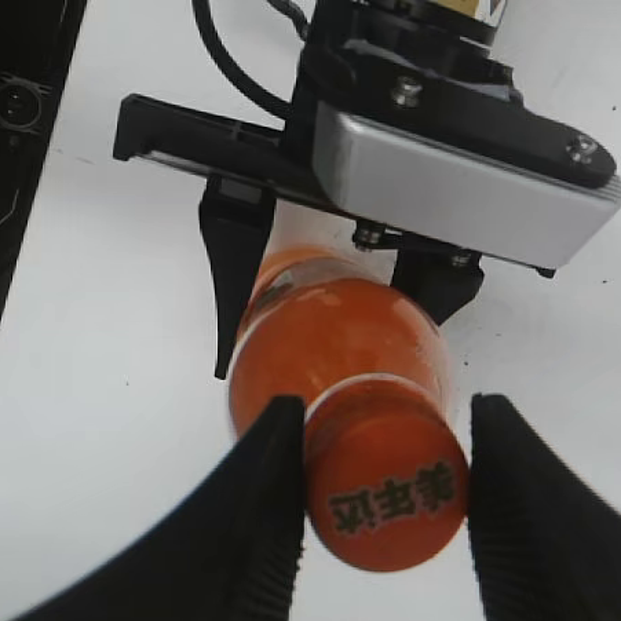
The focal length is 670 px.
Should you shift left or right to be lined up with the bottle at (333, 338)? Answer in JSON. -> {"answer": "left"}
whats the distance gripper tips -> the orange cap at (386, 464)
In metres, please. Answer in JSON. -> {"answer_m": 0.005}
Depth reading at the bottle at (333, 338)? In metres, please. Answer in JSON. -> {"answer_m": 0.171}
